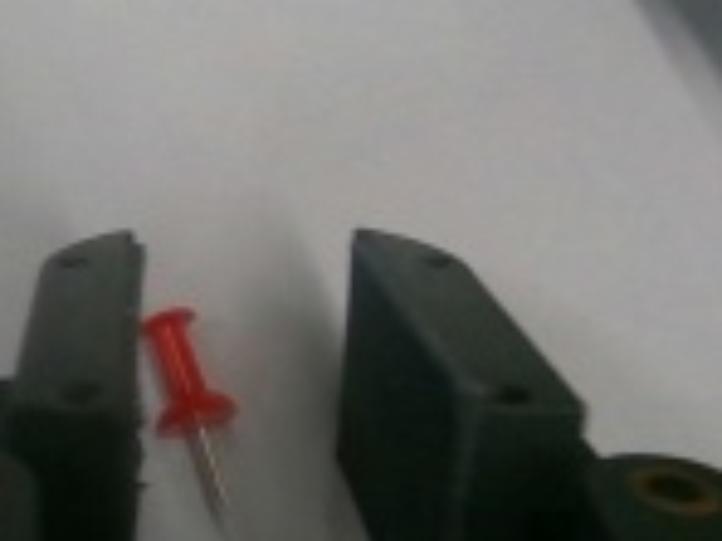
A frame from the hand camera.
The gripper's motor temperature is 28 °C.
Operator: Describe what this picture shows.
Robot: A red push pin with a metal point lies on a pale surface between the two dark jaws of a gripper.
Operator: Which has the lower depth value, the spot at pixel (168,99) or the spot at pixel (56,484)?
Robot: the spot at pixel (56,484)
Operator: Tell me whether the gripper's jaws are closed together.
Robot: No, they are open.
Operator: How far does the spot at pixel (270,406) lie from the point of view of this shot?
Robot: 119 mm
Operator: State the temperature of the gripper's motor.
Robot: The gripper's motor is at 28 °C.
